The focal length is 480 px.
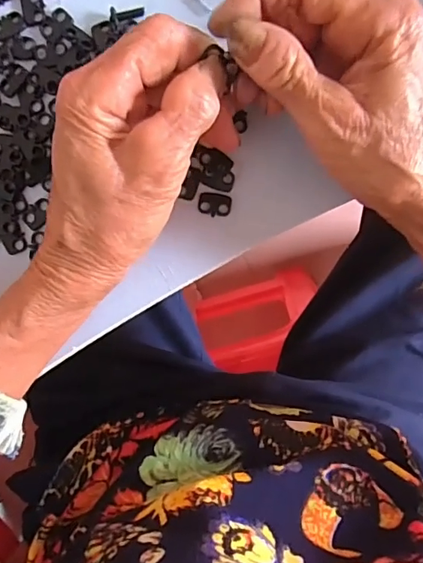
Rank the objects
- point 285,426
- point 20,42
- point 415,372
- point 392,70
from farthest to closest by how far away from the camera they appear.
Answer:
point 415,372 > point 285,426 > point 20,42 > point 392,70

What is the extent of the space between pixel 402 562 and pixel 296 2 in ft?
0.87

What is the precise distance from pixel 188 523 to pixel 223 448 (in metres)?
0.08

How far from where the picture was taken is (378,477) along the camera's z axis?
0.30 meters

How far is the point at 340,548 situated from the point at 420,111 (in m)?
0.23

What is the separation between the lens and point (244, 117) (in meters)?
0.27

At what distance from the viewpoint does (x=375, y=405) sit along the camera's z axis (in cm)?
39.7

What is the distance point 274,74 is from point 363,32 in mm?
39

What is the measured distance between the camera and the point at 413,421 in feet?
1.27

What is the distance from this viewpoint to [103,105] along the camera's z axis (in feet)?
0.64

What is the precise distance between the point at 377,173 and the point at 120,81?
113 mm

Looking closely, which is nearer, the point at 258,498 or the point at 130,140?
the point at 130,140

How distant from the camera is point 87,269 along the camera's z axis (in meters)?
0.21

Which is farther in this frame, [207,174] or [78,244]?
[207,174]

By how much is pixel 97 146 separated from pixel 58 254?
0.05 meters

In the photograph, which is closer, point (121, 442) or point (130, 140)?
point (130, 140)

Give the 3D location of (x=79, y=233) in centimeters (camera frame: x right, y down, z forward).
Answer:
(-5.6, -2.0, 20.6)

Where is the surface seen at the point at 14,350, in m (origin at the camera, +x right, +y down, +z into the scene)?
(-0.094, 0.033, 0.226)

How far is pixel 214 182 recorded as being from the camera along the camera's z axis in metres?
0.27

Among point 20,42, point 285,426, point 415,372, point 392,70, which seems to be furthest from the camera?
point 415,372

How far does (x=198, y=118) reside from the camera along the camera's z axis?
0.20 m

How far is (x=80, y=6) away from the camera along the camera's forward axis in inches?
10.45

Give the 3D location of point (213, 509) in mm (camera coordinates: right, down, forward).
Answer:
(1, 126, 257)
